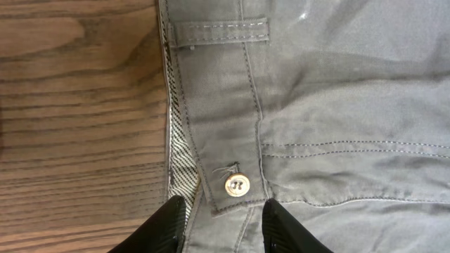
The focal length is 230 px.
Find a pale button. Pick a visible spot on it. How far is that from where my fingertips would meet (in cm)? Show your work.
Where the fingertips would meet: pixel (223, 208), depth ~ 9.5 cm
Pale button: pixel (238, 183), depth ~ 14.9 cm
Ahead = object depth - fingertip depth = 14.9 - 9.5 = 5.4 cm
Right of the fingertips ~ 0.9 cm
Down from the fingertips ~ 0.3 cm
Straight-line distance = sqrt(ahead**2 + right**2 + down**2) = sqrt(5.4**2 + 0.9**2 + 0.3**2) = 5.5 cm
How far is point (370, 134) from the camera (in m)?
0.151
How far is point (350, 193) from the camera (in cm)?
16.4
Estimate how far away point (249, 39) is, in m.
0.120
